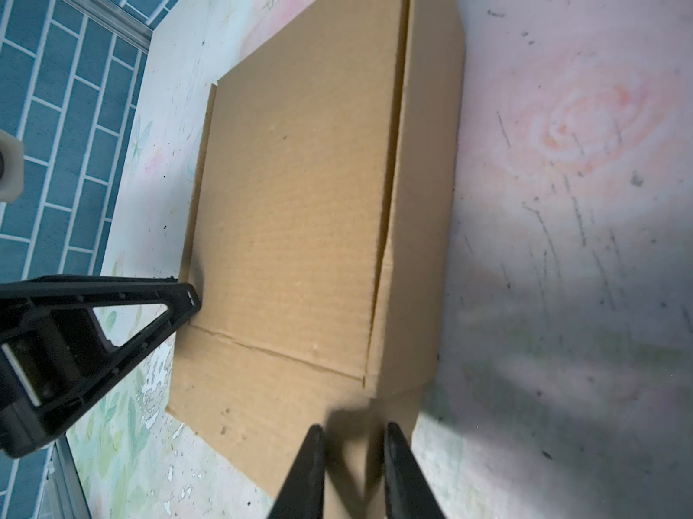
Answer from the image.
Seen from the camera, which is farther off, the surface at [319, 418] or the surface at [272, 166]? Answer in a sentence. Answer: Between the surface at [319, 418] and the surface at [272, 166], the more distant from the lens is the surface at [272, 166].
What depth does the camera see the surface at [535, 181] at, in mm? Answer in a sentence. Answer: In this image, the depth of the surface at [535, 181] is roughly 116 mm.
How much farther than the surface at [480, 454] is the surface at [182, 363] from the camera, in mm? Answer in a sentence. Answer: How much farther the surface at [182, 363] is than the surface at [480, 454] from the camera: 61 mm.
